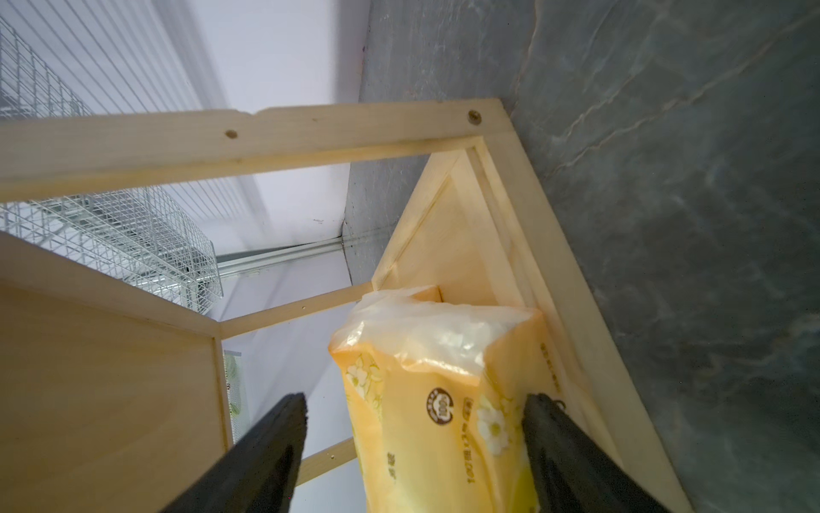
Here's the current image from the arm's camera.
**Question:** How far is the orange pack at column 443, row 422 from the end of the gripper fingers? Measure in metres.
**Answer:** 0.013 metres.

